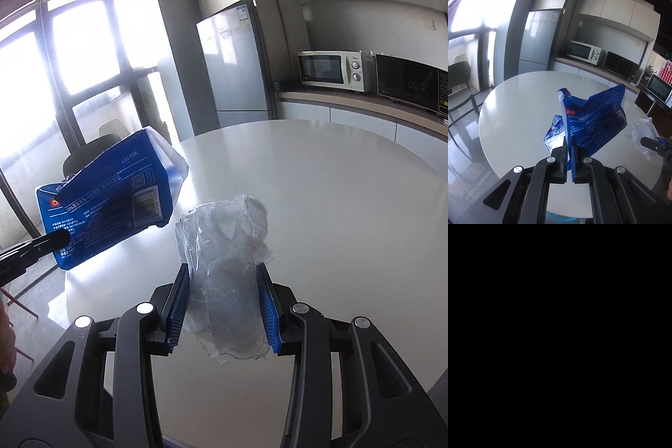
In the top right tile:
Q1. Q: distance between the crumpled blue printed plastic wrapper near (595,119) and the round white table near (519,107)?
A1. 24.9 centimetres

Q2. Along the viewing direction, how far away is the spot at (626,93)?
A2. 105.1 centimetres

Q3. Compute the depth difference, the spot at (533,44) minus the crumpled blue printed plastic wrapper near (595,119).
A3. 103.7 centimetres

